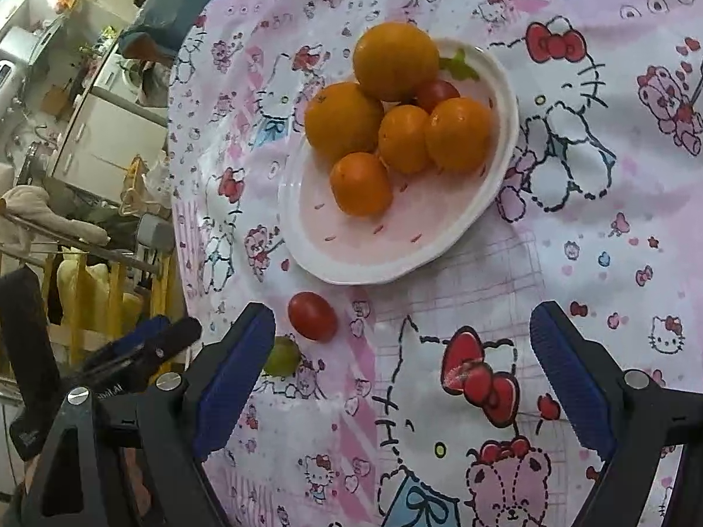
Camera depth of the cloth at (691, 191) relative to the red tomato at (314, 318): closer.
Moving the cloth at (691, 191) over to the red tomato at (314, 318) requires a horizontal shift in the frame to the left.
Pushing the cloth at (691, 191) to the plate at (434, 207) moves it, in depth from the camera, farther
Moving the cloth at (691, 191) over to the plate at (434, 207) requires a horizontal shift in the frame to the left.
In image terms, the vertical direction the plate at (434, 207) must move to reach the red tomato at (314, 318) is down.
